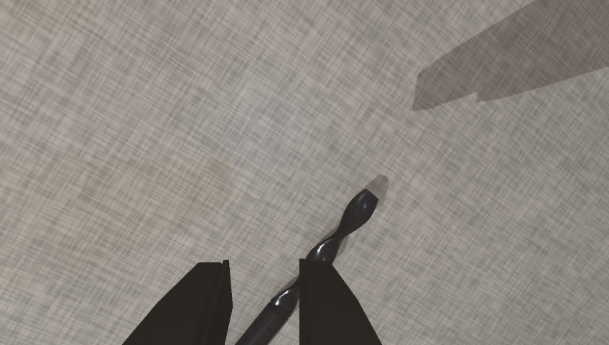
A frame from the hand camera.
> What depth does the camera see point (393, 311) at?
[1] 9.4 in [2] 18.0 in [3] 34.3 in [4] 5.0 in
[1]
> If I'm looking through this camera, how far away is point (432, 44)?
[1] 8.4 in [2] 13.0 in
[1]
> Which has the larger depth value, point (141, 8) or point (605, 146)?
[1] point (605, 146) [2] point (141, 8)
[1]
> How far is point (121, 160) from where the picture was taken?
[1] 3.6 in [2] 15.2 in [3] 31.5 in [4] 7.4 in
[4]
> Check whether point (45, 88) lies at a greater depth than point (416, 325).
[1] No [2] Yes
[1]
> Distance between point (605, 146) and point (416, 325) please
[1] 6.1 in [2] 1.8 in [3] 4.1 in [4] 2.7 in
[1]
